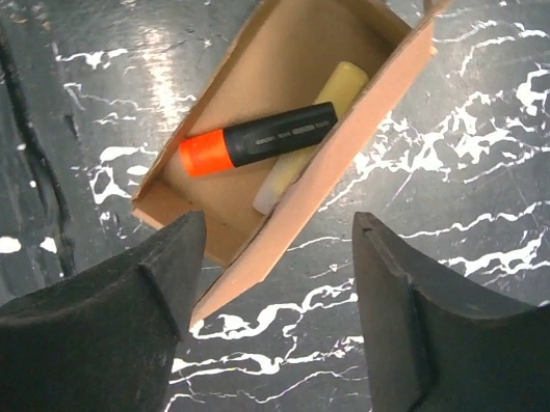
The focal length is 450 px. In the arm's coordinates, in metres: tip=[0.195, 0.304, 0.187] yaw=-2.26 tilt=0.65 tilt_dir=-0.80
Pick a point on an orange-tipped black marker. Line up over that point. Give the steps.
Orange-tipped black marker: at (258, 137)
Going straight down, the gripper lands at: (264, 144)
Error right in the image ≈ -0.003 m
Error up in the image ≈ 0.004 m
Image right, in the arm's axes = (cos(yaw), sin(yaw)) = (cos(-2.26), sin(-2.26)) = (-0.636, -0.772)
Image up, in the arm's axes = (-sin(yaw), cos(yaw)) = (0.772, -0.636)
Move = error right × image right + error up × image up = -0.003 × (-0.636, -0.772) + 0.004 × (0.772, -0.636) = (0.005, 0.000) m
New position = tip + move = (0.195, 0.304) + (0.005, 0.000) = (0.200, 0.304) m
Distance to move = √(0.005² + 0.000²) = 0.005 m
Lined up before moving (within 0.02 m)? 0.005 < 0.02, so yes
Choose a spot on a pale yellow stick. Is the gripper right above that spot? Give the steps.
Pale yellow stick: at (338, 85)
Going straight down, the gripper lands at: (264, 144)
Error right in the image ≈ 0.050 m
Error up in the image ≈ 0.036 m
Image right, in the arm's axes = (cos(yaw), sin(yaw)) = (cos(-2.26), sin(-2.26)) = (-0.636, -0.772)
Image up, in the arm's axes = (-sin(yaw), cos(yaw)) = (0.772, -0.636)
Move = error right × image right + error up × image up = 0.050 × (-0.636, -0.772) + 0.036 × (0.772, -0.636) = (-0.004, -0.061) m
New position = tip + move = (0.195, 0.304) + (-0.004, -0.061) = (0.191, 0.243) m
Distance to move = √((-0.004)² + (-0.061)²) = 0.061 m
Lined up (within 0.02 m)? 0.061 ≥ 0.02, so no
